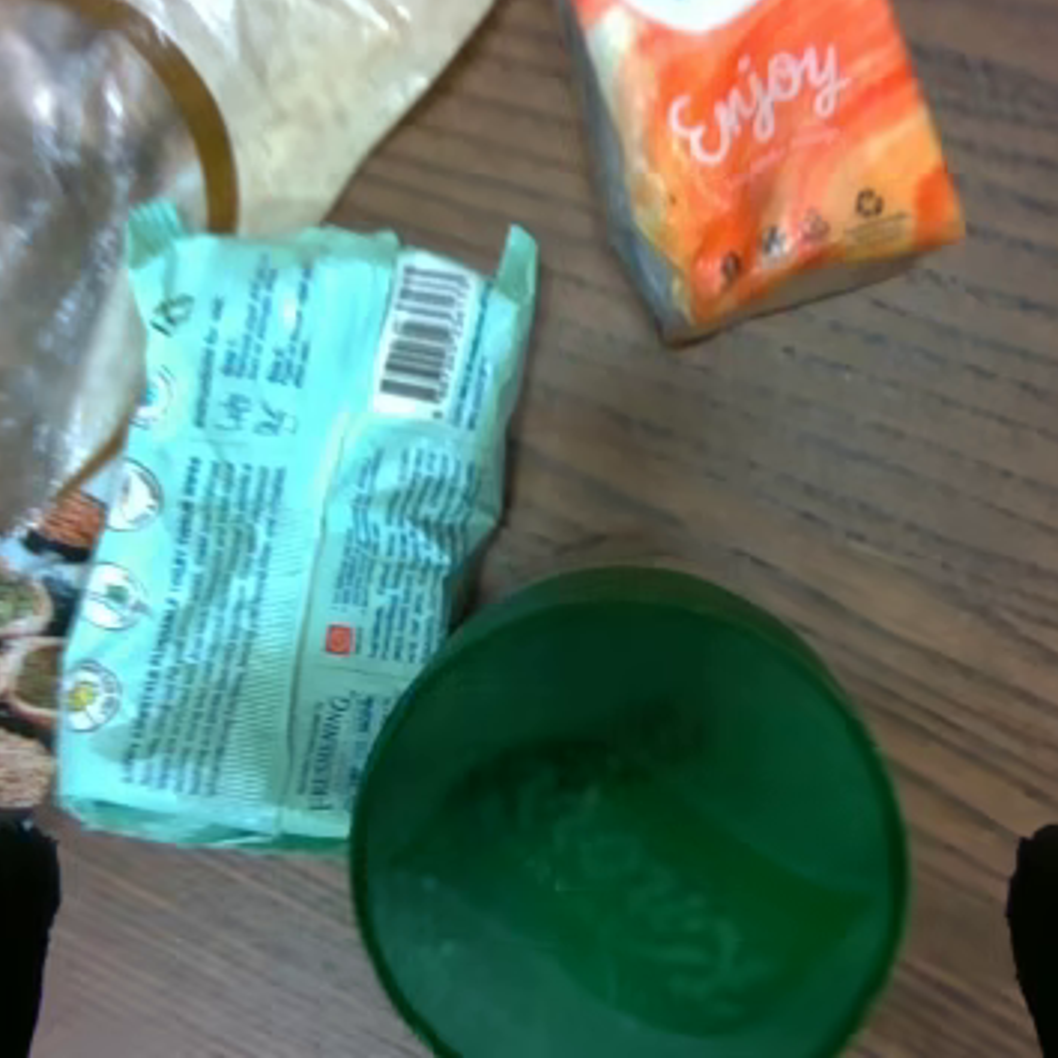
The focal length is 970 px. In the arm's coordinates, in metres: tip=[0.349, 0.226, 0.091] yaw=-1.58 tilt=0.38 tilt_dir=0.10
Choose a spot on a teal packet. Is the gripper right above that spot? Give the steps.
Teal packet: pixel (303, 515)
Spot straight below the gripper: (556, 805)
Error right in the picture ~ -0.050 m
Error up in the picture ~ 0.031 m
Picture right, in the arm's axes = (cos(yaw), sin(yaw)) = (cos(-1.58), sin(-1.58)) = (-0.009, -1.000)
Picture up, in the arm's axes = (-sin(yaw), cos(yaw)) = (1.000, -0.009)
Move = error right * picture right + error up * picture up = -0.050 * (-0.009, -1.000) + 0.031 * (1.000, -0.009) = (0.031, 0.050) m
Goal = tip + move = (0.349, 0.226) + (0.031, 0.050) = (0.380, 0.276) m
Length of the move = sqrt(0.031**2 + 0.050**2) = 0.059 m
Lined up (within 0.02 m)? 0.059 >= 0.02, so no
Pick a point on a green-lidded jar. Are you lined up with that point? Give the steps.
Green-lidded jar: pixel (635, 868)
Spot straight below the gripper: (556, 805)
Error right in the picture ~ 0.009 m
Error up in the picture ~ -0.007 m
Picture right, in the arm's axes = (cos(yaw), sin(yaw)) = (cos(-1.58), sin(-1.58)) = (-0.009, -1.000)
Picture up, in the arm's axes = (-sin(yaw), cos(yaw)) = (1.000, -0.009)
Move = error right * picture right + error up * picture up = 0.009 * (-0.009, -1.000) + (-0.007) * (1.000, -0.009) = (-0.007, -0.009) m
Goal = tip + move = (0.349, 0.226) + (-0.007, -0.009) = (0.342, 0.217) m
Length of the move = sqrt((-0.007)**2 + (-0.009)**2) = 0.011 m
Lined up (within 0.02 m)? 0.011 < 0.02, so yes
